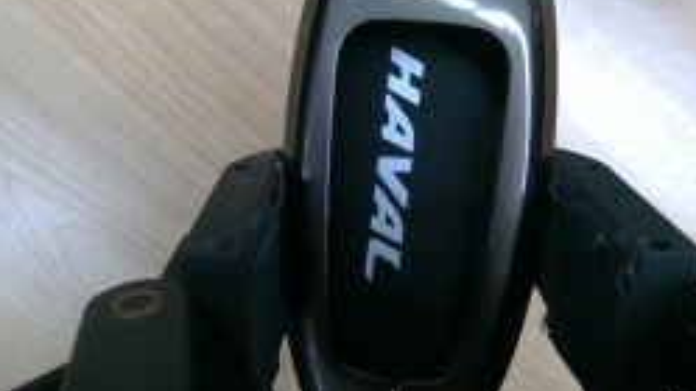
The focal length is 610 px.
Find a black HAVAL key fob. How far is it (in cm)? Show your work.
Pixel: (420, 99)
Opposite edges: (287, 138), (537, 169)
Size in the image = sqrt((537 - 287)^2 + (169 - 138)^2) = 252 px
True size ≈ 3.7 cm
Depth = focal length * true size / size in the image = 610 * 3.7 / 252 = 9.0 cm
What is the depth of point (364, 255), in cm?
9.2
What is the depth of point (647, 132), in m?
0.214
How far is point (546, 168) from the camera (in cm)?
9.1
